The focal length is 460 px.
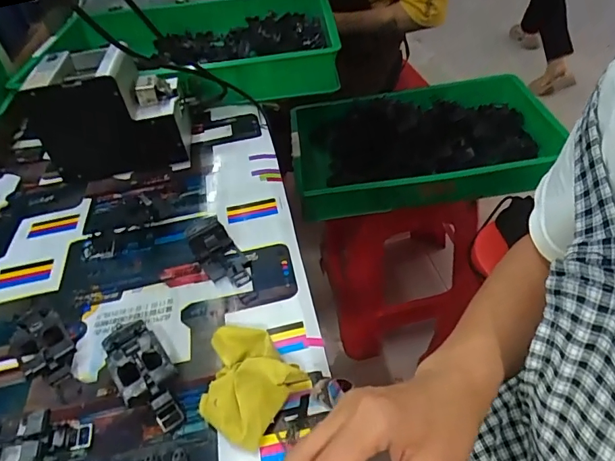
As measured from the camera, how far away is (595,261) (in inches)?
9.92

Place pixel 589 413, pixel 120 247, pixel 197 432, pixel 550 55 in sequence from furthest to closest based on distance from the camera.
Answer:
pixel 550 55 → pixel 120 247 → pixel 197 432 → pixel 589 413

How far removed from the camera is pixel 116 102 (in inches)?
22.54

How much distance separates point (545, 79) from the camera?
6.061 feet

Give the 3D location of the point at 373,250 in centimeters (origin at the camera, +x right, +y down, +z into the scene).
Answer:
(21.7, 6.6, 150.8)

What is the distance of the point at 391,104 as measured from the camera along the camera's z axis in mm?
990

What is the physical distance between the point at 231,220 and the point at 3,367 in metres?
0.275

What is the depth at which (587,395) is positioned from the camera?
25.4 centimetres

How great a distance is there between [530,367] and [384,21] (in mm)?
852

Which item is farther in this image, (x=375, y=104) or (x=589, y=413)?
(x=375, y=104)

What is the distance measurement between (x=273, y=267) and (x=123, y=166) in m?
0.295

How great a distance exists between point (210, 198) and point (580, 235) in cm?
43.5

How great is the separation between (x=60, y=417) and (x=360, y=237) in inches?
46.61

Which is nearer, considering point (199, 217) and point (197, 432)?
point (197, 432)

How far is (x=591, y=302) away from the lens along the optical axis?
0.251 meters

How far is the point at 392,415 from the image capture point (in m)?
0.261

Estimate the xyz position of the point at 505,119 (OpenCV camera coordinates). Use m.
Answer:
(0.439, -0.246, 1.015)

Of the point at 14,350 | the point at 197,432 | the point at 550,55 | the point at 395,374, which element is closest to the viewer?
the point at 197,432

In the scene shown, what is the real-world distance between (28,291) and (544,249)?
1.688 ft

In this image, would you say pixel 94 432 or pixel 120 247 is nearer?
pixel 94 432

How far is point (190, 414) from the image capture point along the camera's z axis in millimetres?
384

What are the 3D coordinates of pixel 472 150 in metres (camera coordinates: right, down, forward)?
(0.349, -0.168, 0.969)

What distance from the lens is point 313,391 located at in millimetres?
390
